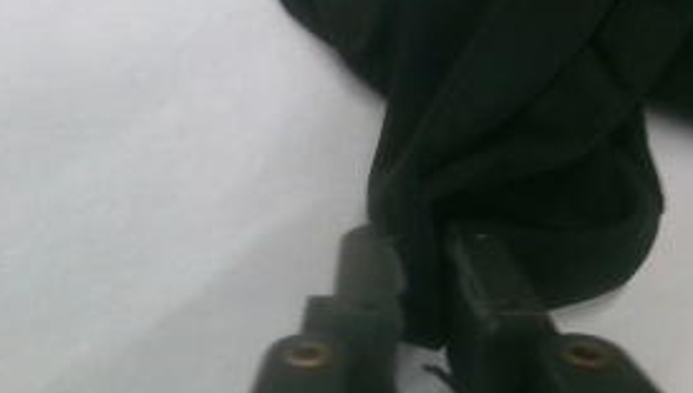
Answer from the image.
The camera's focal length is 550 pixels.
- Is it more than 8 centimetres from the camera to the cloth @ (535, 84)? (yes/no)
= yes
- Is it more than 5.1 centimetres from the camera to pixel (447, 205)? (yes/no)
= yes
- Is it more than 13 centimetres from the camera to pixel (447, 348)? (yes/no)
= no
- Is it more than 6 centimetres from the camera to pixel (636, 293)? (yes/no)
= yes
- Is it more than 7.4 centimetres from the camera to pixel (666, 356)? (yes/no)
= yes
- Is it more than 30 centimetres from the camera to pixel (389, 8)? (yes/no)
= no
